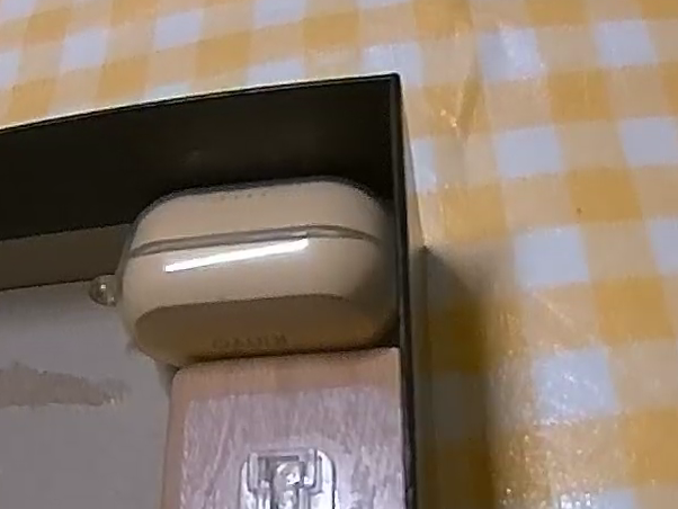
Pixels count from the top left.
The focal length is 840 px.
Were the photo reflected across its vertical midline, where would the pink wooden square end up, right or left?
right
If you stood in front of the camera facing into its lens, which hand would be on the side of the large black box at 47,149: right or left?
right
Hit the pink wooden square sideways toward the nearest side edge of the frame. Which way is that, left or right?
left
